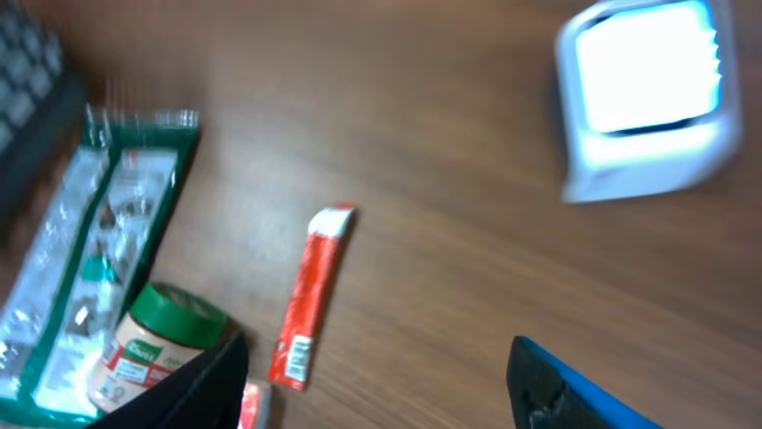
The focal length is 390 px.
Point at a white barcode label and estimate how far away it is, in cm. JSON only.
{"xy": [298, 364], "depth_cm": 29.7}
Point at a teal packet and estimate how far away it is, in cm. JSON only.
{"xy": [91, 254], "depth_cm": 35.2}
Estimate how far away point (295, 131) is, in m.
0.381
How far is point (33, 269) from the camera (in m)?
0.366
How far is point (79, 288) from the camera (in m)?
0.345
